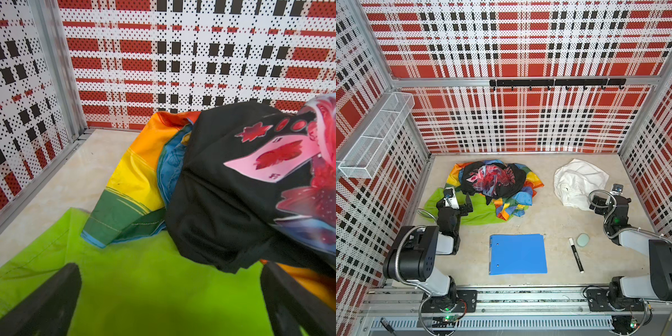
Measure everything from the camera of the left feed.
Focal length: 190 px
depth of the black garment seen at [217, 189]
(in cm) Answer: Close to 15.6 cm.
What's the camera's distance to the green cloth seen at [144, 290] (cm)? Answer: Looks like 17.2 cm.
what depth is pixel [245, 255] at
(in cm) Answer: 15.1 cm.
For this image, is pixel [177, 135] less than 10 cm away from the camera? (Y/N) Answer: N
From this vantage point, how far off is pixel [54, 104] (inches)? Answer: Looks like 17.2 in.
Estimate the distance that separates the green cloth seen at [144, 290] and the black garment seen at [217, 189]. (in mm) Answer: Around 108 mm, point to point.
